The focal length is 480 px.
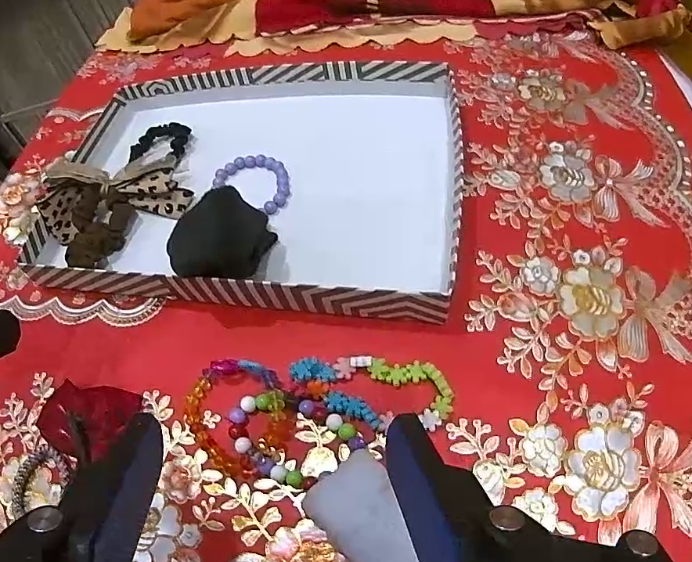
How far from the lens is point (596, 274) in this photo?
297 millimetres

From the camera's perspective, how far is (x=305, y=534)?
23.4 centimetres

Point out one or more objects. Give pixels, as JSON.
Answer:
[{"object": "striped-rim white tray", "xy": [452, 184]}]

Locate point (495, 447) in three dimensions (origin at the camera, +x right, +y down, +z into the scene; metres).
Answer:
(0.085, 0.090, 0.248)

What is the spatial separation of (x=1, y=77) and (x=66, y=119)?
0.725m

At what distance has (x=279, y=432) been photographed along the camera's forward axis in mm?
264

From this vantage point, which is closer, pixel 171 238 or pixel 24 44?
pixel 171 238

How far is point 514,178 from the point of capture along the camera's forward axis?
349 millimetres

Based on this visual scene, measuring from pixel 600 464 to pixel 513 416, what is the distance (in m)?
0.061

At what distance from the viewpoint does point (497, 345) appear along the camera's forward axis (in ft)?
0.922

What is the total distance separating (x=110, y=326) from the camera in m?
0.321

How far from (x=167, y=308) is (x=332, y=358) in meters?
0.124

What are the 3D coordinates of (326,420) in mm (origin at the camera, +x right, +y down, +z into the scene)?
(-10, 78, 262)

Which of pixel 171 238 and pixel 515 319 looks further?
pixel 171 238

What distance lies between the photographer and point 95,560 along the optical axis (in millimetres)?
64

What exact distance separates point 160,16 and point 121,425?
0.550m

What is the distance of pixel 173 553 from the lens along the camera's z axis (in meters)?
0.232

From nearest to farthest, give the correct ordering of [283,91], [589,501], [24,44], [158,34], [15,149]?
[589,501] → [283,91] → [158,34] → [24,44] → [15,149]
